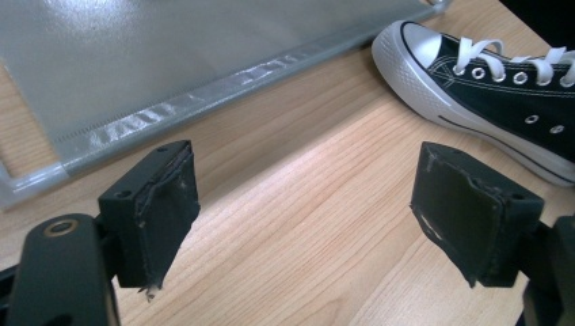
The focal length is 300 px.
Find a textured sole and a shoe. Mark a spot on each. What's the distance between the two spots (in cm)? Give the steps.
Textured sole: pixel (406, 76), depth ≈ 26.2 cm
Shoe: pixel (494, 97), depth ≈ 25.2 cm
Difference across the image ≈ 7.5 cm
Depth difference = 26.2 - 25.2 = 1.0 cm
Distance = √(difference across the image² + depth difference²) = √(7.5² + 1.0²) = 7.6 cm
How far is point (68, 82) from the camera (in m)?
0.199
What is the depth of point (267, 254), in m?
0.188
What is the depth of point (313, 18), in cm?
30.2
